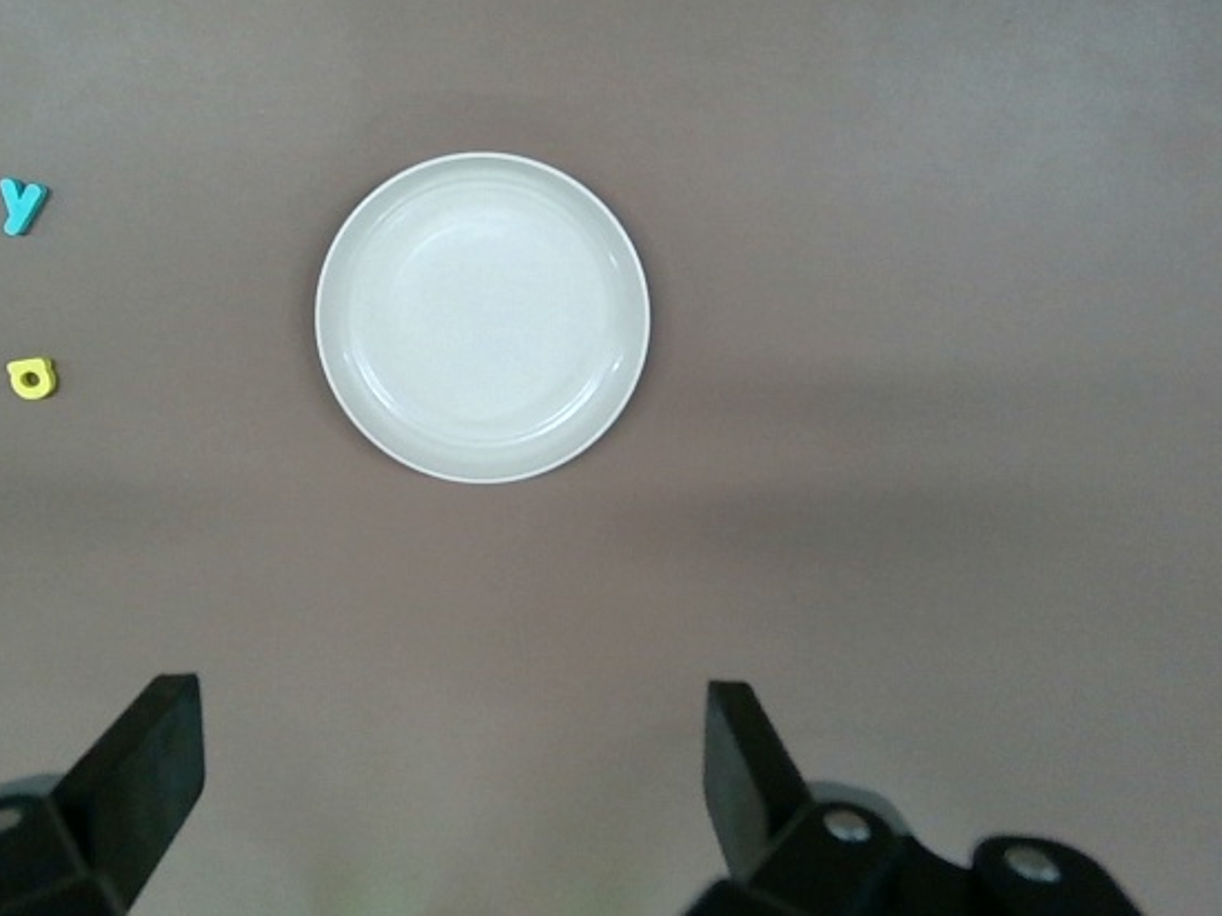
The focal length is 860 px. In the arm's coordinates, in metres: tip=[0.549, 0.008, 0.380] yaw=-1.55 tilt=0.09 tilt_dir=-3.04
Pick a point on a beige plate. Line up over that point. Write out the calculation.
Beige plate: at (480, 318)
Going straight down, the gripper lands at: (489, 359)
Error right in the image ≈ -0.005 m
Error up in the image ≈ 0.026 m
Image right, in the arm's axes = (cos(yaw), sin(yaw)) = (cos(-1.55), sin(-1.55)) = (0.021, -1.000)
Image up, in the arm's axes = (-sin(yaw), cos(yaw)) = (1.000, 0.021)
Move = error right · image right + error up · image up = -0.005 · (0.021, -1.000) + 0.026 · (1.000, 0.021) = (0.026, 0.006) m
New position = tip + move = (0.549, 0.008) + (0.026, 0.006) = (0.575, 0.014) m
Length of the move = √(0.026² + 0.006²) = 0.027 m
Lined up before the move (within 0.02 m)? 0.027 ≥ 0.02, so no
